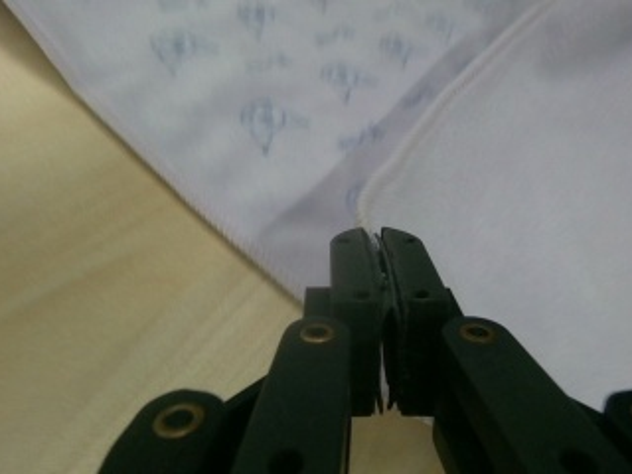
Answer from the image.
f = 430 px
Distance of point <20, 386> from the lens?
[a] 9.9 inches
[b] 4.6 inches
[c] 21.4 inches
b
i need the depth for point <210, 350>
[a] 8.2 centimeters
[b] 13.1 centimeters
b
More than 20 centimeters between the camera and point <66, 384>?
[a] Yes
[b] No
b
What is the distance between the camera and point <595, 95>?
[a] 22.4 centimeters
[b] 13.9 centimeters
a
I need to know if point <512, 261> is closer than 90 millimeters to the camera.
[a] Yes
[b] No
b
